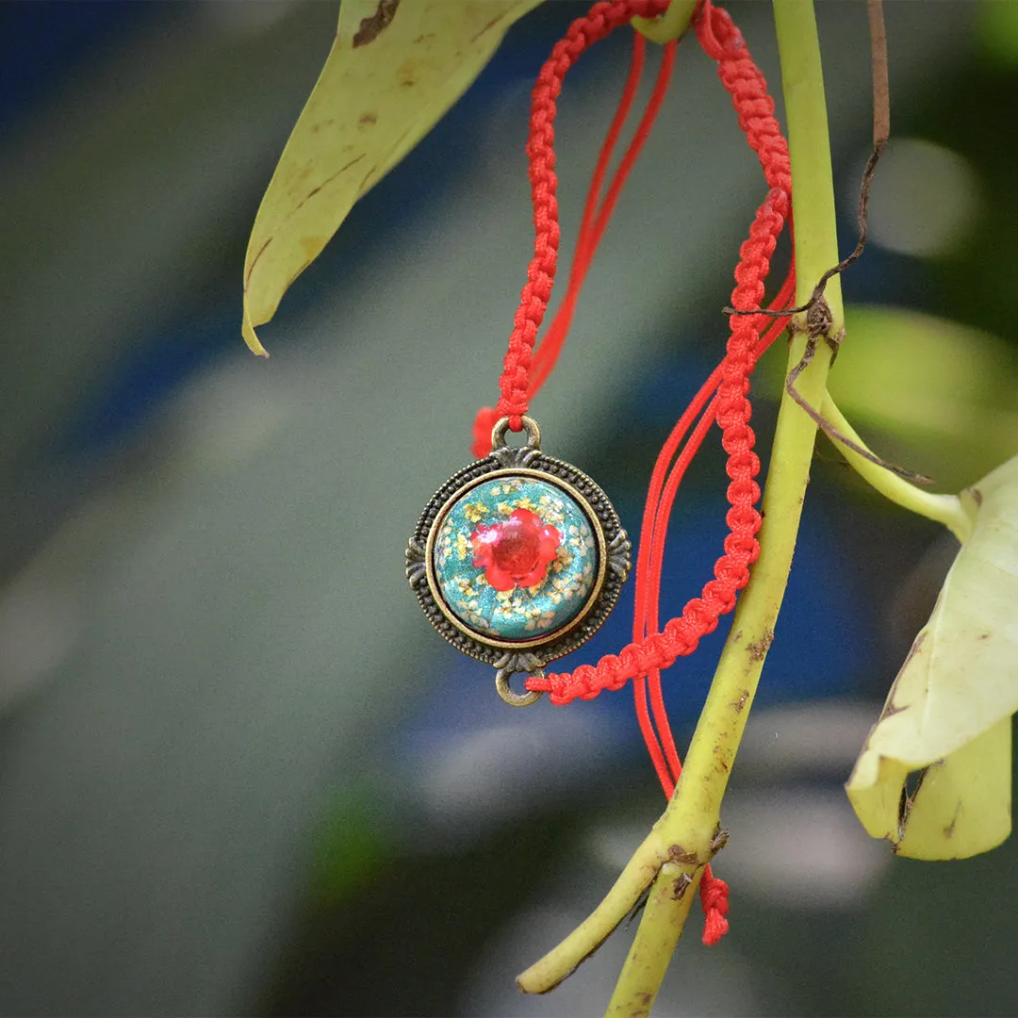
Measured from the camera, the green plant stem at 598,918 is 15.2 centimeters away.
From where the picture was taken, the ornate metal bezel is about 17.1 centimeters away.
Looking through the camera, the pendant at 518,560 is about 16.8 centimeters away.
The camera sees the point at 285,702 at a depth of 18.1 centimeters.
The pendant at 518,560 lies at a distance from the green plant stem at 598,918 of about 3.9 centimeters.
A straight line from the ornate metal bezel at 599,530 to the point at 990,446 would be 5.1 centimeters long.
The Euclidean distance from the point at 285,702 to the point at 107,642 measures 2.2 centimeters.
